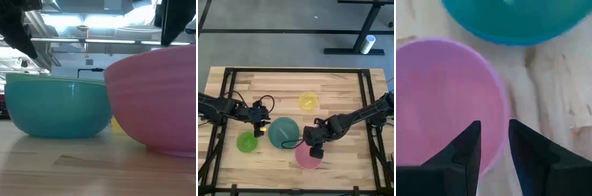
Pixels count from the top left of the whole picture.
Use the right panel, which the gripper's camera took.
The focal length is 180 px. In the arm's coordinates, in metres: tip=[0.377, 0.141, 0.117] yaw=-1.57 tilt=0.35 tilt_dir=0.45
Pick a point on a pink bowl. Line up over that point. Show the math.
Pink bowl: at (430, 101)
Spot straight below the gripper: (504, 108)
Error right in the picture ≈ -0.096 m
Error up in the picture ≈ 0.010 m
Picture right, in the arm's axes = (cos(yaw), sin(yaw)) = (cos(-1.57), sin(-1.57)) = (0.001, -1.000)
Picture up, in the arm's axes = (-sin(yaw), cos(yaw)) = (1.000, 0.001)
Move = error right × picture right + error up × picture up = -0.096 × (0.001, -1.000) + 0.010 × (1.000, 0.001) = (0.010, 0.096) m
Target = tip + move = (0.377, 0.141) + (0.010, 0.096) = (0.387, 0.237) m
Distance to move = √(0.010² + 0.096²) = 0.097 m
Lined up already (within 0.02 m)? 0.097 ≥ 0.02, so no
